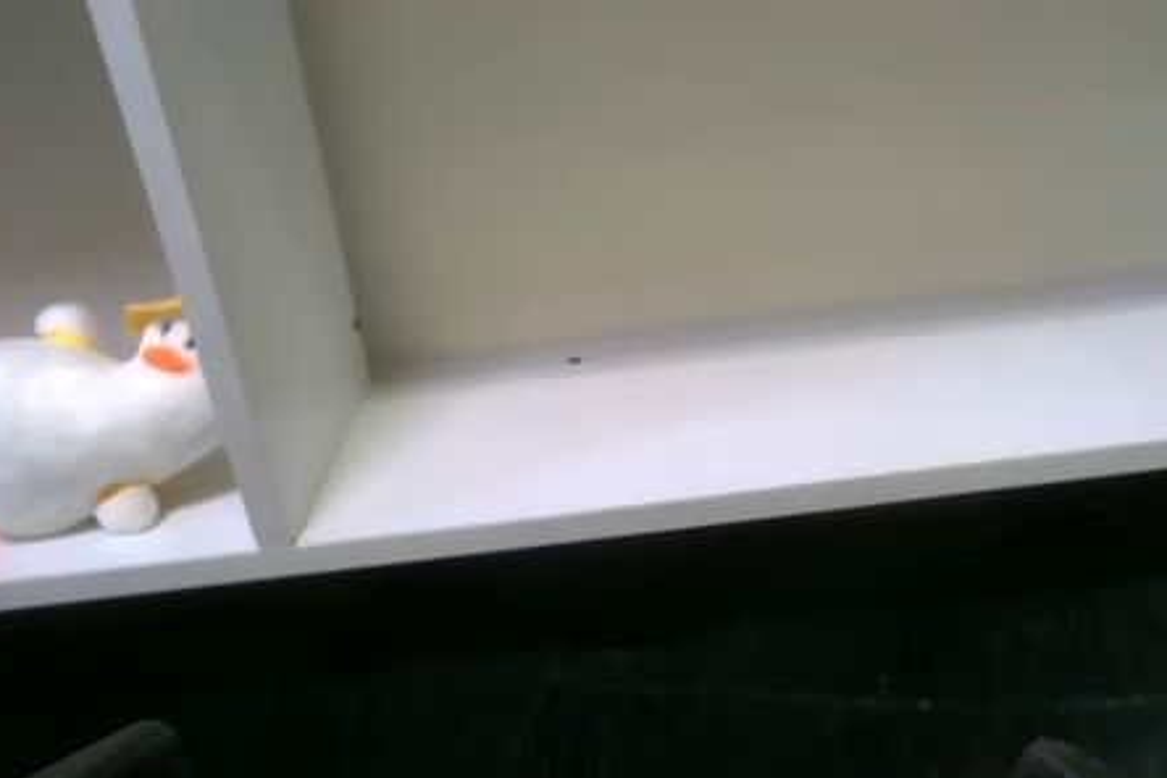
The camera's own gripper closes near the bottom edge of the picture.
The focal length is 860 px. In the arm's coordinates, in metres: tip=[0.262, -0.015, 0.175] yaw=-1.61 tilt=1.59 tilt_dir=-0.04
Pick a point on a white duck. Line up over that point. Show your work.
White duck: pixel (53, 429)
Spot straight below the gripper: below the image
Error right in the image: about -0.209 m
Error up in the image: about 0.210 m
Image right, in the arm's axes = (cos(yaw), sin(yaw)) = (cos(-1.61), sin(-1.61)) = (-0.039, -0.999)
Image up, in the arm's axes = (-sin(yaw), cos(yaw)) = (0.999, -0.039)
Move = error right * image right + error up * image up = -0.209 * (-0.039, -0.999) + 0.210 * (0.999, -0.039) = (0.218, 0.201) m
New position = tip + move = (0.262, -0.015) + (0.218, 0.201) = (0.480, 0.186) m
Length of the move = sqrt(0.218^2 + 0.201^2) = 0.297 m
Lined up to begin with (within 0.02 m)? 0.297 >= 0.02, so no
